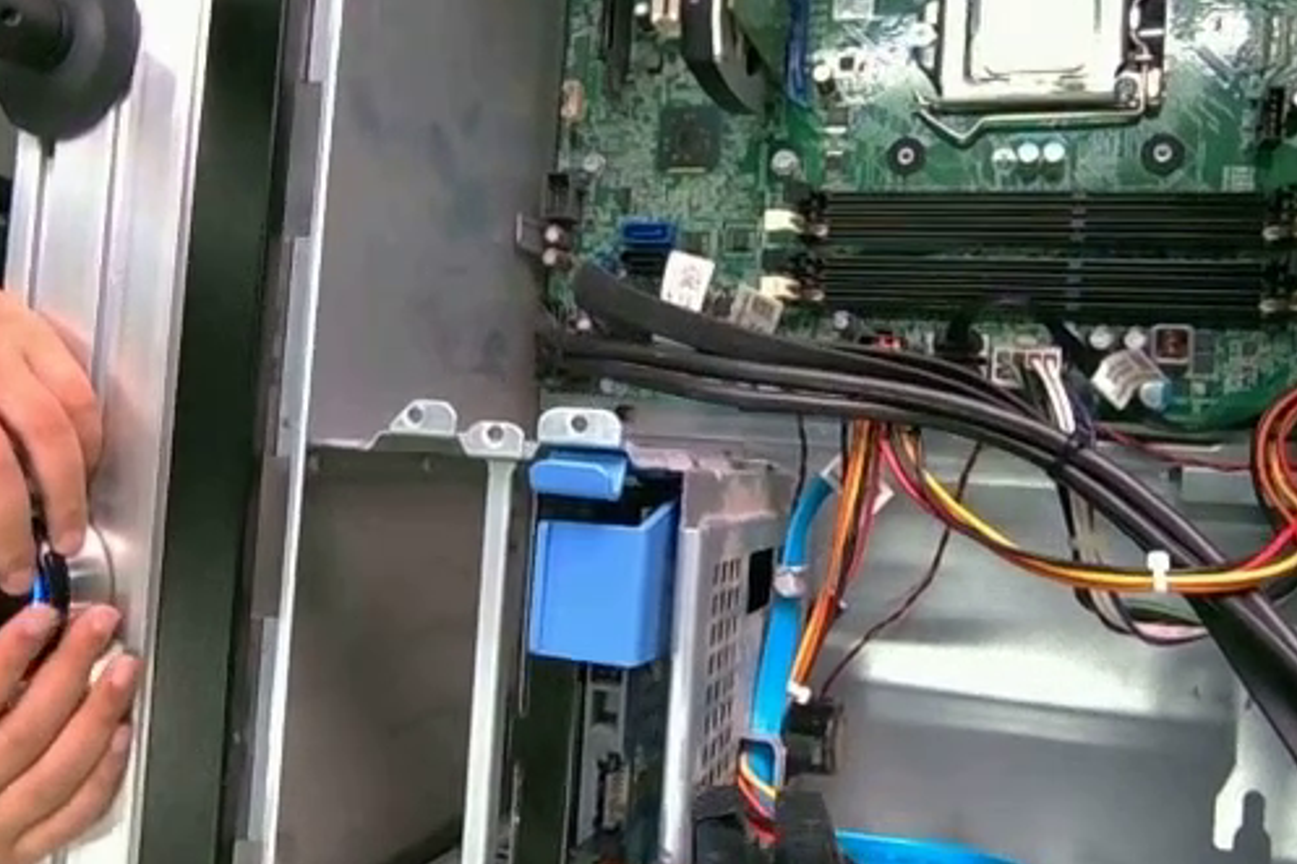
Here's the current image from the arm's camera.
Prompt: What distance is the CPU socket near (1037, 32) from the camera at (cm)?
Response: That's 31.1cm.

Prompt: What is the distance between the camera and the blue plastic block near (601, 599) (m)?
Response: Estimated at 0.196m.

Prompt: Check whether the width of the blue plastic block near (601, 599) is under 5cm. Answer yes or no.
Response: Yes.

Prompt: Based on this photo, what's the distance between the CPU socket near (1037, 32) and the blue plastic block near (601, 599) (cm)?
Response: Approximately 22.6cm.

